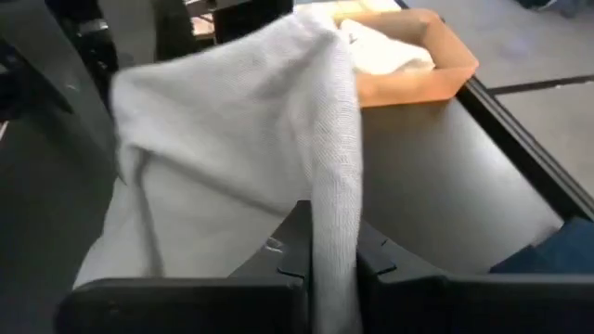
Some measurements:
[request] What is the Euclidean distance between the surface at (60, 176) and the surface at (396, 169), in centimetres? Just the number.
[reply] 44.3
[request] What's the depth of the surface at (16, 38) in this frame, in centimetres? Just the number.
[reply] 10.8
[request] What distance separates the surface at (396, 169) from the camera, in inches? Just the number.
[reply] 16.2
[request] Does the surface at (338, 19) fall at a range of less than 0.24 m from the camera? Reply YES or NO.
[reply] NO.
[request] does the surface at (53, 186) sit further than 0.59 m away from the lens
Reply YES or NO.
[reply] NO.
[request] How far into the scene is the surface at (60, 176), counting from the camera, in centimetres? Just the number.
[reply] 38.7
